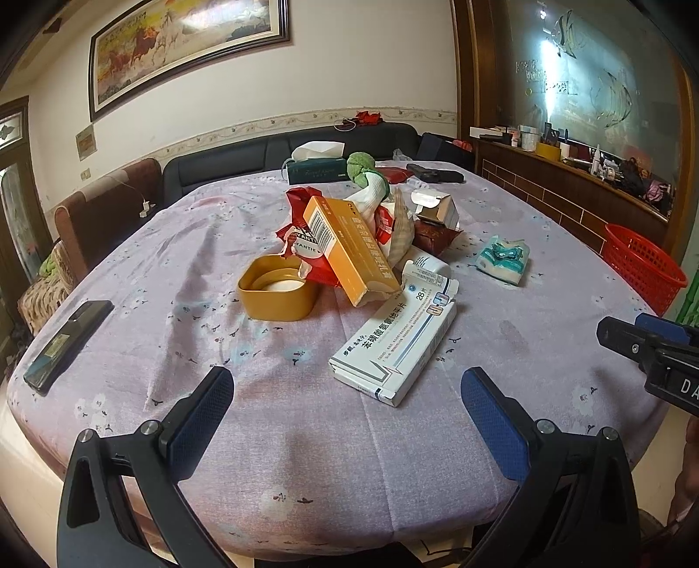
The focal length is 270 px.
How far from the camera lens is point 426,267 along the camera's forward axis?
0.771ft

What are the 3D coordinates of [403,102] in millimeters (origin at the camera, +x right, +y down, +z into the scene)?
(389, -1347, 1542)

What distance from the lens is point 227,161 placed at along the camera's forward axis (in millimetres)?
1495

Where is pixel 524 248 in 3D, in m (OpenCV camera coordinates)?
(0.212, -0.051, 0.270)

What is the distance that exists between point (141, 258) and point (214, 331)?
0.968 feet

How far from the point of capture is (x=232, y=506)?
9.9 centimetres

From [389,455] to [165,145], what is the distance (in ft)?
7.834

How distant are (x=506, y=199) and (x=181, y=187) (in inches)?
74.88

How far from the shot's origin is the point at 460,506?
3.75 inches

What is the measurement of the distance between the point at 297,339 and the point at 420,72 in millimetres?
2086

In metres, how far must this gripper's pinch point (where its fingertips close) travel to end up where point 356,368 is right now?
0.038

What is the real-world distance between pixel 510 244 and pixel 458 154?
131.1 cm

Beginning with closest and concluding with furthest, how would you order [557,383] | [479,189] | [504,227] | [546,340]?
[557,383], [546,340], [504,227], [479,189]

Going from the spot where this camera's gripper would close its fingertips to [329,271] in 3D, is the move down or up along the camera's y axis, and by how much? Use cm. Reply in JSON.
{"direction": "up", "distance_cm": 4.9}

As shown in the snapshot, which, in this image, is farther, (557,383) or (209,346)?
(209,346)

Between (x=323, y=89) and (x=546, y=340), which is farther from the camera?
(x=323, y=89)

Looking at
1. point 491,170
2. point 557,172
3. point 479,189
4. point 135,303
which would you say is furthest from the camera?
point 491,170

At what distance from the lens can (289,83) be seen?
1424 millimetres

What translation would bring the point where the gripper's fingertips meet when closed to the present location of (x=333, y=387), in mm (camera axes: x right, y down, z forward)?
(-10, 28, 38)

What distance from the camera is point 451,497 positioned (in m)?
0.101

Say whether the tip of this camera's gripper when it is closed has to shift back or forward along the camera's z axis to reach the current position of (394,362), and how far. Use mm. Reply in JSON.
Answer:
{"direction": "forward", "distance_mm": 36}

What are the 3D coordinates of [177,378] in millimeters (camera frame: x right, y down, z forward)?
(-127, 65, 163)

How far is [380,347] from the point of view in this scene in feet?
0.584

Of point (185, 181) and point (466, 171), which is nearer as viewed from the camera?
point (466, 171)

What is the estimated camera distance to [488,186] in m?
0.564

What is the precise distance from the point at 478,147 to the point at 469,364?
1.515 m

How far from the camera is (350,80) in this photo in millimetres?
1444
